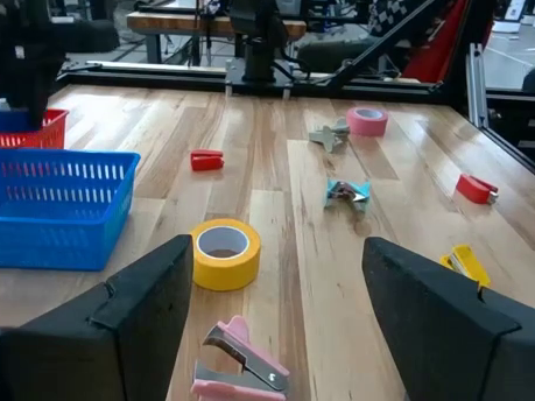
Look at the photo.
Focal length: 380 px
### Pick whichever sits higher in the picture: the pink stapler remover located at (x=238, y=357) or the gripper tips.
the gripper tips

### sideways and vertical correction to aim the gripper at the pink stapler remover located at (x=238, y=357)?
0.015m left, 0.117m down

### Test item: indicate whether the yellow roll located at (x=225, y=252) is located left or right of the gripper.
left

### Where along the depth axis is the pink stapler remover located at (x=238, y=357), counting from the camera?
approx. 0.231m

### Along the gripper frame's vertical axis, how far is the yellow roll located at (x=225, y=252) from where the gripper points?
0.099m down

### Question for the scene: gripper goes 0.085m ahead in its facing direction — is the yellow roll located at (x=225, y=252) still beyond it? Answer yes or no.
yes

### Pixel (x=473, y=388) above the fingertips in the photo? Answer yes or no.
no

